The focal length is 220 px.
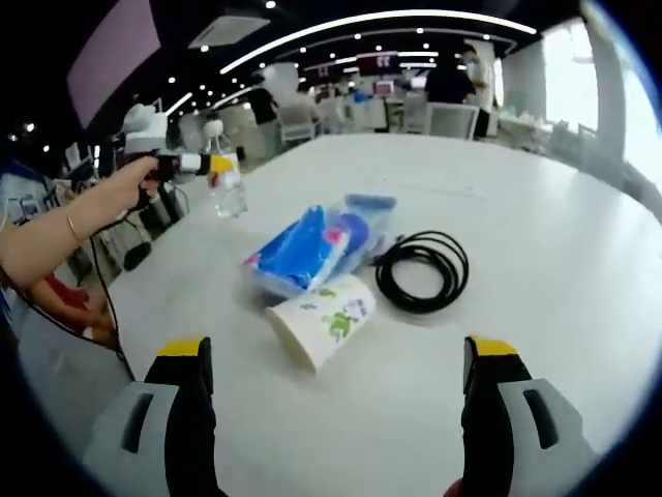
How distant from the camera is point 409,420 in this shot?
0.125 m

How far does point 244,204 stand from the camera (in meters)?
0.348

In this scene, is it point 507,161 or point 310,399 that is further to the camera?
point 507,161

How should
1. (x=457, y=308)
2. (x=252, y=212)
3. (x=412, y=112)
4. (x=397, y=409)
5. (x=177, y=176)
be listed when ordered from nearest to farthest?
(x=397, y=409), (x=457, y=308), (x=177, y=176), (x=252, y=212), (x=412, y=112)

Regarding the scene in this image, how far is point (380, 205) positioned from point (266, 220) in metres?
0.219

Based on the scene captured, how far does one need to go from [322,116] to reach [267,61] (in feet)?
10.159

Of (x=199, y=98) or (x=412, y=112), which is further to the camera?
(x=199, y=98)

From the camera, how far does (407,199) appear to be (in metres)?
0.393

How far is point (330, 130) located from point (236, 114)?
2.846m

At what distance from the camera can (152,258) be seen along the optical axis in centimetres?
38.5

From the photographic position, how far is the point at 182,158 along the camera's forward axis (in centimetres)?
22.2

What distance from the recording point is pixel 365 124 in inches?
148.63

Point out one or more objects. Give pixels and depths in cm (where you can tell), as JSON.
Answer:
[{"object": "paper cup", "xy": [319, 320], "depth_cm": 15.7}, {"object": "table", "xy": [538, 269]}, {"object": "coiled black cable", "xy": [423, 271]}, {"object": "blue plastic packet", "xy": [316, 243], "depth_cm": 27.3}]

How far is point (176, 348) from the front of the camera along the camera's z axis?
3.00 inches

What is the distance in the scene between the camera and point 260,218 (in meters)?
0.423

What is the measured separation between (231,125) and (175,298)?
17.346ft

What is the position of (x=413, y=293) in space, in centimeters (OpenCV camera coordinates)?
(8.7, 5.4, 22.9)

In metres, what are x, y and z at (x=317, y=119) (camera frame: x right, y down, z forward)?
(-0.240, -1.661, 2.581)
